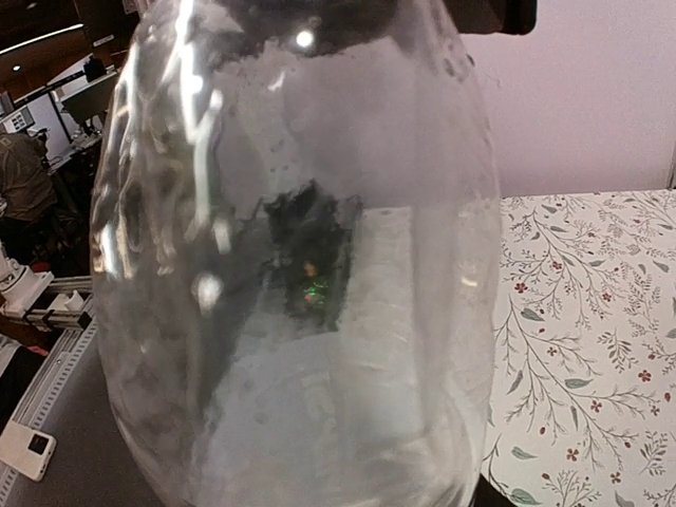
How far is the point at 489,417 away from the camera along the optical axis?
321 mm

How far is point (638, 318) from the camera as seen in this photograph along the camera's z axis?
0.35 m

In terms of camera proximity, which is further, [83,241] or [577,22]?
[83,241]

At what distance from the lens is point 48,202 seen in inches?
76.10

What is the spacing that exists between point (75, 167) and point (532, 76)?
144.06 inches

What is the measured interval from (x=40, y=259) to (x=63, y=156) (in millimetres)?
1044

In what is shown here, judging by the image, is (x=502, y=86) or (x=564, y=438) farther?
(x=502, y=86)

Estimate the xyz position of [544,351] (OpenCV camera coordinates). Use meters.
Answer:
(0.239, 0.116, 0.363)

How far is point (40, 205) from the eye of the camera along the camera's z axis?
6.124 feet

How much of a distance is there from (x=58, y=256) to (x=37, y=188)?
645mm

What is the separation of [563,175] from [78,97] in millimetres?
1103

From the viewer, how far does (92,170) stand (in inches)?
113.25

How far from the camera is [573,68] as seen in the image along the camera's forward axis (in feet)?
1.58

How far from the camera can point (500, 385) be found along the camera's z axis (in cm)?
34.8

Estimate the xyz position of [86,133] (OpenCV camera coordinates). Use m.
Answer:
(-2.575, -1.201, 2.904)

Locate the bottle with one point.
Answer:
(317, 264)

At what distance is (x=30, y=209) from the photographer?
1.78 meters

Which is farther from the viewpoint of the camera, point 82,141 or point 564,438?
point 82,141
